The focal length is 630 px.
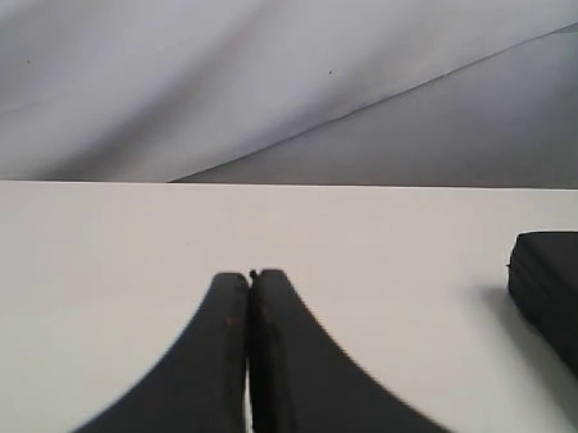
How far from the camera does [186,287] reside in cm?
52.9

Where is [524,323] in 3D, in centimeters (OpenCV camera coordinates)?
(18.2, 8.2, 51.5)

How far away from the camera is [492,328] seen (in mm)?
505

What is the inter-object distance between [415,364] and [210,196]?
0.317m

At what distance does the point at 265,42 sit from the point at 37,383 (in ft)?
1.997

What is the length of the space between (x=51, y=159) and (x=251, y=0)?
37.6 centimetres

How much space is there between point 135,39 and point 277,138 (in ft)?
0.844

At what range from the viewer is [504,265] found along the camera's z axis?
0.595 m

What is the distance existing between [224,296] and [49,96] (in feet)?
2.824

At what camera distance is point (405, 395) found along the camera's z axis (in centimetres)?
43.2

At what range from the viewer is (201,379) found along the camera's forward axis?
3.07 inches

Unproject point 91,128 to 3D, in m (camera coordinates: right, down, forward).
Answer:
(-0.290, -0.129, 0.904)

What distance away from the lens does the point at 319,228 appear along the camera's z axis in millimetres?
642

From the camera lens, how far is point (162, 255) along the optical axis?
1.881 ft

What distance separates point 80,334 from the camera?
0.466 metres

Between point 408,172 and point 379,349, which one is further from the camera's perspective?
point 408,172

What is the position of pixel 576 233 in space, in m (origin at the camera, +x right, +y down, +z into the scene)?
(0.230, 0.013, 0.532)

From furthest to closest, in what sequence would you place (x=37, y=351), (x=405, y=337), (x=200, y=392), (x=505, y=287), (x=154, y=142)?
(x=154, y=142) → (x=505, y=287) → (x=405, y=337) → (x=37, y=351) → (x=200, y=392)

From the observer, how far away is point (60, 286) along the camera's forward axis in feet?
1.712

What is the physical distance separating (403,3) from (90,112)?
1.567 feet

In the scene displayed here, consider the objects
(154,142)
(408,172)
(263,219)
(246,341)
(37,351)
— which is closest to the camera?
(246,341)

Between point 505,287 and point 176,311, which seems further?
point 505,287

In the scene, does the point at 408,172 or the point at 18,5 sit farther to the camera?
the point at 408,172
